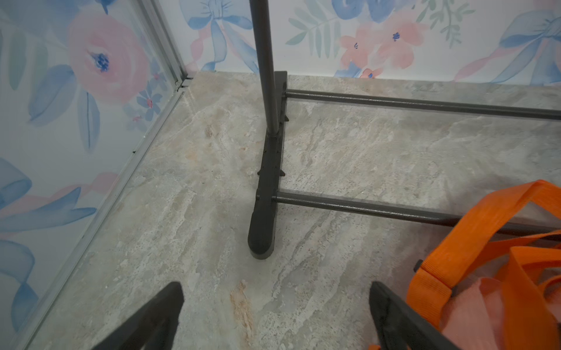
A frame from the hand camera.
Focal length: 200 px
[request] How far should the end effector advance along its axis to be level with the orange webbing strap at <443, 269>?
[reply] 2.2 inches
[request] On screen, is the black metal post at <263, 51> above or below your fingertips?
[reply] above
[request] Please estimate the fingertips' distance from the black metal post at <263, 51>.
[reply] 7.5 inches
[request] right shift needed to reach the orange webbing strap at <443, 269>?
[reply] yep
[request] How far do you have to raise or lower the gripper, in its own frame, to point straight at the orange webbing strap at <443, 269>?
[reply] 2.2 inches down
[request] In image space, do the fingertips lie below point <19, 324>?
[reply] nope
